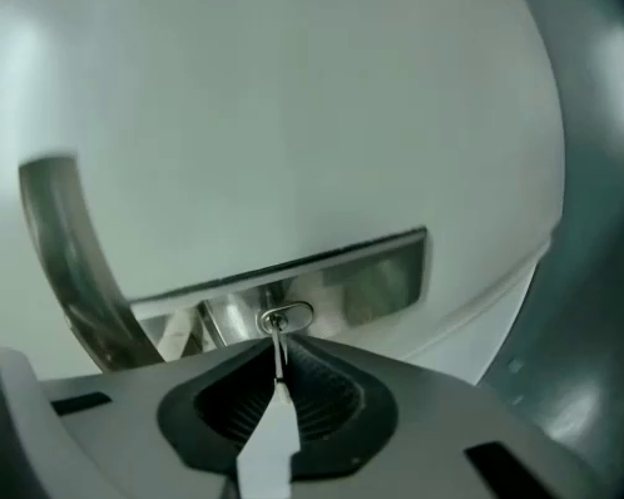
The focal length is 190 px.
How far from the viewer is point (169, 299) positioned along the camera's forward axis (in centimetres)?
11.1

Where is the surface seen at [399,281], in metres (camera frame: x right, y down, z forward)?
(0.079, 0.029, 0.169)

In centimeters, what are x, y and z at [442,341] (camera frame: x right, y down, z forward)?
(29.3, 20.0, 36.7)

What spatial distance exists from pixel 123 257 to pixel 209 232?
0.070 meters

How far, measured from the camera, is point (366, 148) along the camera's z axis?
12.7 centimetres

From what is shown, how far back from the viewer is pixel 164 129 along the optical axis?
0.082 meters

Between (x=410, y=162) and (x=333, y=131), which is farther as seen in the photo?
(x=410, y=162)

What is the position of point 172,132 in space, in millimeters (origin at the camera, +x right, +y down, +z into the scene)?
(-82, -72, 85)

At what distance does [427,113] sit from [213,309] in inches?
9.12

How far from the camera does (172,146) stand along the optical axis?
0.287 ft

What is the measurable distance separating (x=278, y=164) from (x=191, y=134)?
0.191 ft

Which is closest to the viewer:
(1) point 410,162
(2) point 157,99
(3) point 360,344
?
(2) point 157,99

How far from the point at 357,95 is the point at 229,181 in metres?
0.107

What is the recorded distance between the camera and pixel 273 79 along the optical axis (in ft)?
0.306

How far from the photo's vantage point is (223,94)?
3.44 inches

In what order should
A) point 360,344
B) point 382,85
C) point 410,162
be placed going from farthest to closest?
point 360,344, point 410,162, point 382,85

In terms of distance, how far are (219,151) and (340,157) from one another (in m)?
0.079

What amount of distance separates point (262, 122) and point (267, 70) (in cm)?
3.6

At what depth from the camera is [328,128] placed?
114 millimetres

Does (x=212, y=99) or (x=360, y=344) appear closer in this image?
(x=212, y=99)

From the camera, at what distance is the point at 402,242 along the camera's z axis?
158mm

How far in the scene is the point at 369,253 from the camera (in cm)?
14.8

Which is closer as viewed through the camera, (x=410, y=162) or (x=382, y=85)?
(x=382, y=85)
